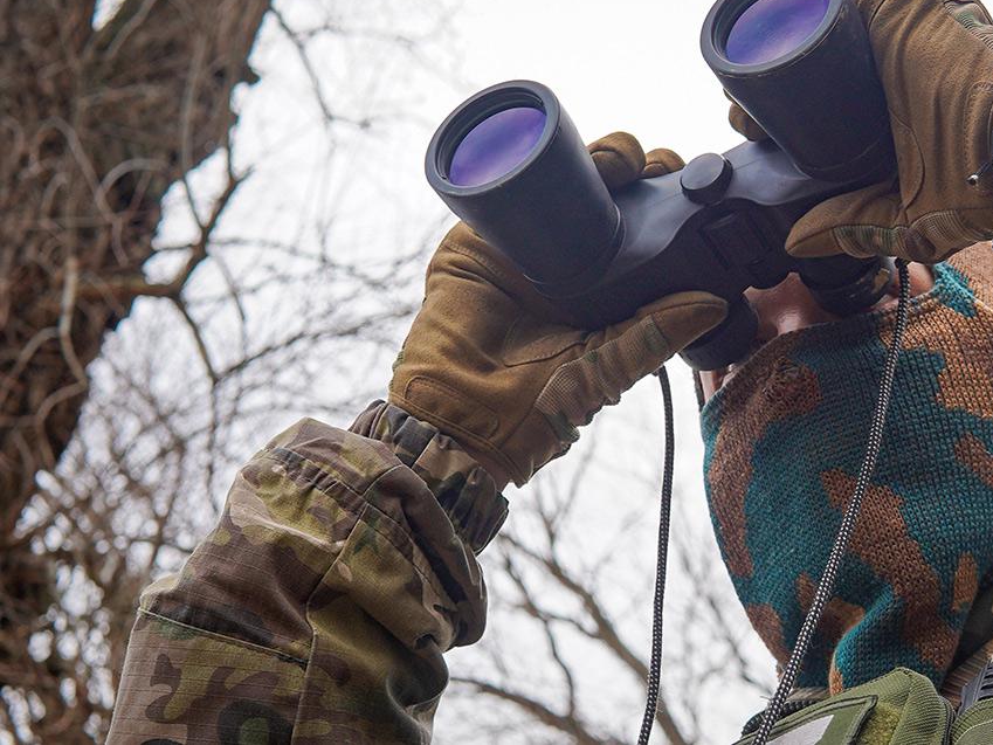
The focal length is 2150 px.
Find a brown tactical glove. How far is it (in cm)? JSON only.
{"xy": [526, 351], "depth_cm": 102.0}
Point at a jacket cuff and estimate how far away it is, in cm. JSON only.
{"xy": [441, 470], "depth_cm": 99.8}
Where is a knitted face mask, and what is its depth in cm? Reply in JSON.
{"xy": [912, 484], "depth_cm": 100.2}
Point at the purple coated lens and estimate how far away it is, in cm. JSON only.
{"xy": [776, 23], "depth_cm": 93.2}
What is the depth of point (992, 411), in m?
1.02
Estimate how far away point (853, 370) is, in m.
1.03
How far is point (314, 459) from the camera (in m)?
0.99
